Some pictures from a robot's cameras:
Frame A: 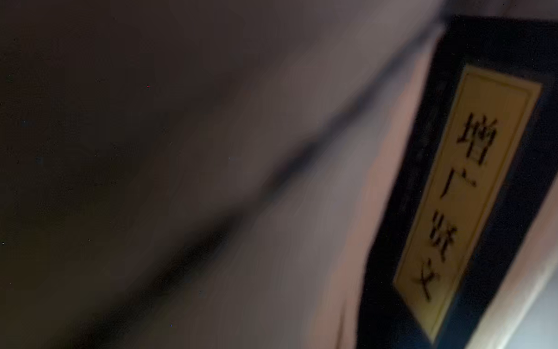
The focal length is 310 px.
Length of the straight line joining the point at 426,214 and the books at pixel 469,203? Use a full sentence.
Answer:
Measured point to point, the point at 426,214 and the books at pixel 469,203 are 1.4 centimetres apart.
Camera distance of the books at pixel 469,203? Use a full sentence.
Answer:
In camera coordinates, the books at pixel 469,203 have a depth of 8.1 centimetres.
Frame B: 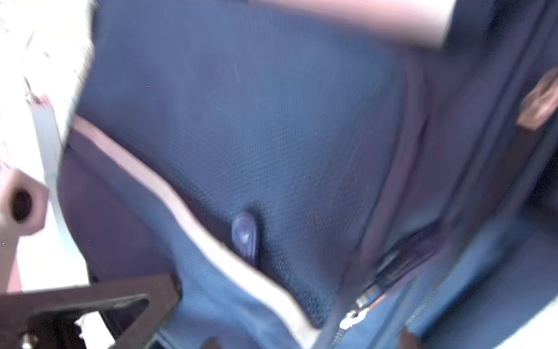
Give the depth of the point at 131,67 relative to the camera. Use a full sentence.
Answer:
Measured from the camera, the point at 131,67 is 18.2 centimetres away.
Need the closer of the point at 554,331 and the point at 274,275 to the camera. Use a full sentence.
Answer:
Between the point at 274,275 and the point at 554,331, the nearer to the camera turns out to be the point at 274,275.
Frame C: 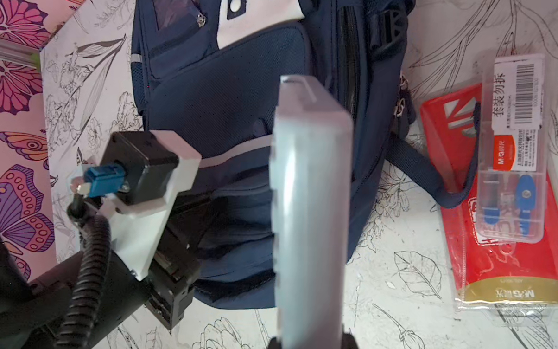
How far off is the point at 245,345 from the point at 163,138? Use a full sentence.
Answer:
The real-world distance between the point at 163,138 and the point at 245,345 is approximately 29.0 centimetres.
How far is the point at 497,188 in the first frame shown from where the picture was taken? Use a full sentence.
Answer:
The point at 497,188 in the first frame shown has a depth from the camera of 7.5 centimetres.
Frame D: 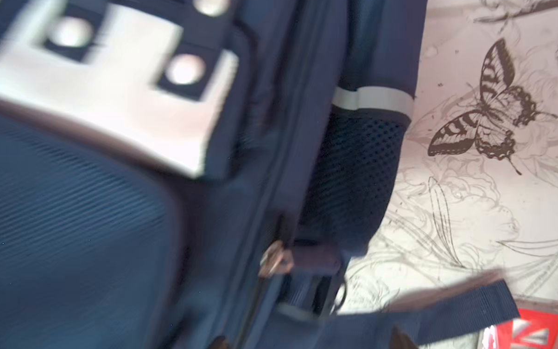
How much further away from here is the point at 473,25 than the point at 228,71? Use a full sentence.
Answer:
Relative to the point at 228,71, the point at 473,25 is further back by 6.4 centimetres.
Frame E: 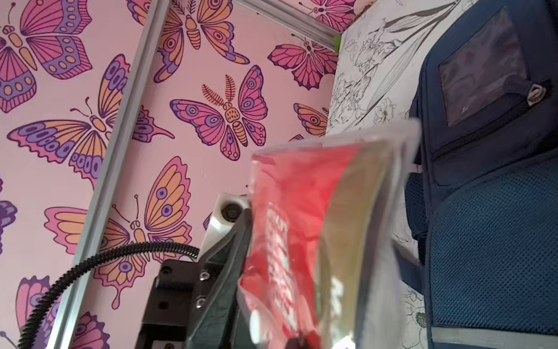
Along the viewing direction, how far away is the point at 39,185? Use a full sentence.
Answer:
As far as I can tell, the point at 39,185 is 57.7 centimetres from the camera.
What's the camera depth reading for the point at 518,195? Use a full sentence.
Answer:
In camera coordinates, the point at 518,195 has a depth of 19.2 centimetres.
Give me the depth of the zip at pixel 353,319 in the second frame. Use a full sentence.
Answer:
The zip at pixel 353,319 in the second frame sits 11.6 centimetres from the camera.
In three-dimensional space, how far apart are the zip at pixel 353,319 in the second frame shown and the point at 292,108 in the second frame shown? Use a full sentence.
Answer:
Taking depth into account, the zip at pixel 353,319 in the second frame shown and the point at 292,108 in the second frame shown are 7.9 centimetres apart.
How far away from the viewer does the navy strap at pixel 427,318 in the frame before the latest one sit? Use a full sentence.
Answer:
From where the picture was taken, the navy strap at pixel 427,318 in the frame before the latest one is about 20.4 centimetres away.
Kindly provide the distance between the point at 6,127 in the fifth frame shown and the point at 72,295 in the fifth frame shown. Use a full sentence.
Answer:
Going straight from the point at 6,127 in the fifth frame shown to the point at 72,295 in the fifth frame shown covers 28.5 centimetres.
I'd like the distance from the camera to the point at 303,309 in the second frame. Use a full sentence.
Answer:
Along the camera's viewing axis, the point at 303,309 in the second frame is 12.1 centimetres out.
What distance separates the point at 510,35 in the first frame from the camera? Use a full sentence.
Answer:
As far as I can tell, the point at 510,35 in the first frame is 7.4 centimetres from the camera.
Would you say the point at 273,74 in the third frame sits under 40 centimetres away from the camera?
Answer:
yes
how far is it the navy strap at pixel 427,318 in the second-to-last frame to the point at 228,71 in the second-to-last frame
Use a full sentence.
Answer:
The straight-line distance between the navy strap at pixel 427,318 in the second-to-last frame and the point at 228,71 in the second-to-last frame is 19.3 centimetres.
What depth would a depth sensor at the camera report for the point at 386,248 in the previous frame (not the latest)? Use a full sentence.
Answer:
Relative to the camera, the point at 386,248 in the previous frame (not the latest) sits at a depth of 21.3 centimetres.
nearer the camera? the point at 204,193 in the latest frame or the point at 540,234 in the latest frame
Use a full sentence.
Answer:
Measured from the camera, the closer of the point at 204,193 in the latest frame and the point at 540,234 in the latest frame is the point at 540,234 in the latest frame.
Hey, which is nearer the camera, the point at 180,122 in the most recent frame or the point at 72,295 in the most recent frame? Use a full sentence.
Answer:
Measured from the camera, the closer of the point at 180,122 in the most recent frame and the point at 72,295 in the most recent frame is the point at 72,295 in the most recent frame.
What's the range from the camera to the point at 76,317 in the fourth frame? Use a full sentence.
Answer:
The point at 76,317 in the fourth frame sits 13.3 centimetres from the camera.
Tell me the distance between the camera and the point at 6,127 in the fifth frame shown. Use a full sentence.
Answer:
The depth of the point at 6,127 in the fifth frame shown is 57.3 centimetres.
